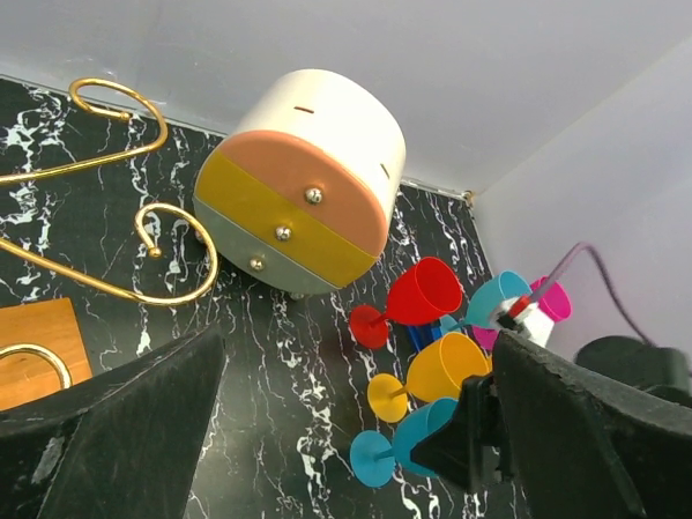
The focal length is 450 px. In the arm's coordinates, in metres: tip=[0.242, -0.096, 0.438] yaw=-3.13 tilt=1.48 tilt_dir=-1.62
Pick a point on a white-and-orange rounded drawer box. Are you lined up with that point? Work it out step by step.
White-and-orange rounded drawer box: pixel (296, 191)
Where the gripper would land, going straight down: (111, 493)
Gap right in the picture ≈ 0.070 m
Gap up in the picture ≈ 0.290 m
Picture right, in the arm's axes = (cos(yaw), sin(yaw)) = (cos(-3.13), sin(-3.13)) = (-1.000, -0.012)
Picture up, in the arm's axes = (-sin(yaw), cos(yaw)) = (0.012, -1.000)
Move = gap right * picture right + gap up * picture up = 0.070 * (-1.000, -0.012) + 0.290 * (0.012, -1.000) = (-0.067, -0.291) m
Target = tip + move = (0.242, -0.096) + (-0.067, -0.291) = (0.175, -0.387) m
Length of the move = sqrt((-0.067)^2 + (-0.291)^2) = 0.299 m
Lined up (within 0.02 m)? 0.299 >= 0.02, so no
